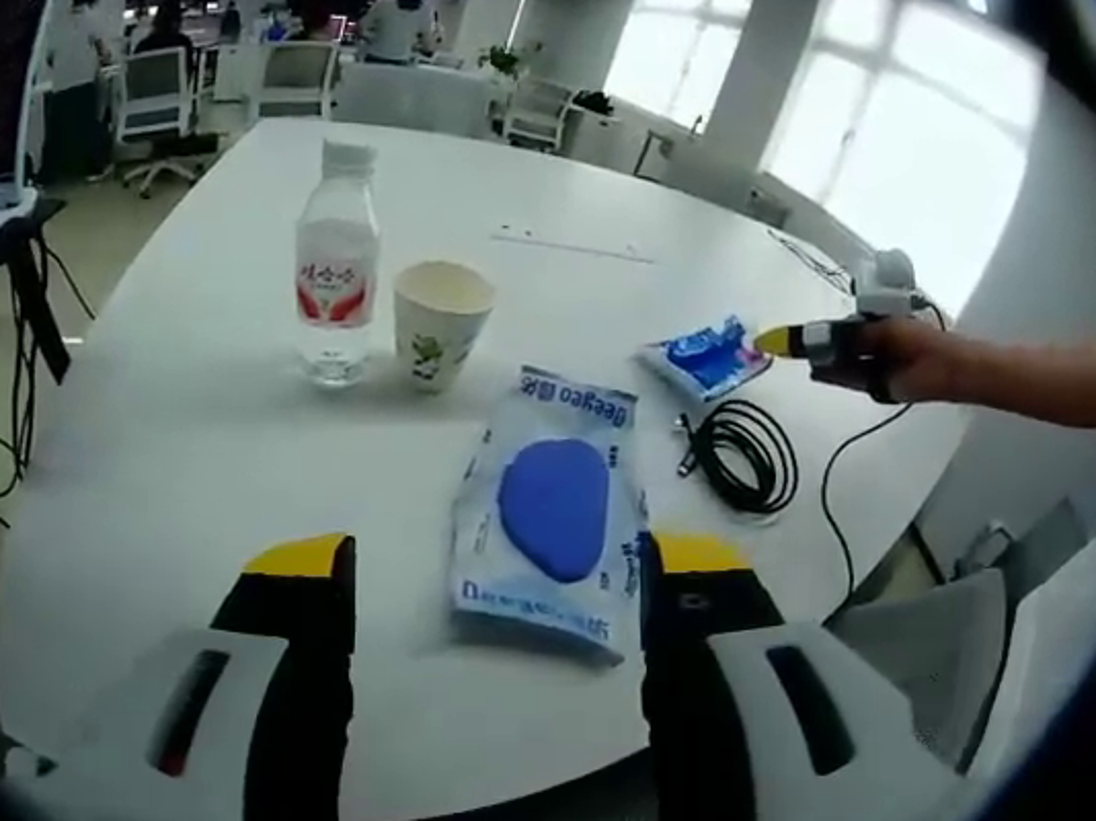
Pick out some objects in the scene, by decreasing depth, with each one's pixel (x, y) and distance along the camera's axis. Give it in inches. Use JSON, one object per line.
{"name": "office chair", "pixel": [536, 109], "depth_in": 117.2}
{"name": "green potted plant", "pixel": [499, 58], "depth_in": 114.7}
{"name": "office chair", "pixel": [296, 79], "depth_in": 74.5}
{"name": "blue and white packet", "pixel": [705, 366], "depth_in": 15.7}
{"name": "coiled black cable", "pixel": [746, 429], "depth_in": 15.5}
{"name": "paper cup", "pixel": [442, 308], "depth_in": 10.8}
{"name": "blue and white packet", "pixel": [549, 512], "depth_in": 10.1}
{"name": "clear plastic water bottle", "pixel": [337, 237], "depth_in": 9.1}

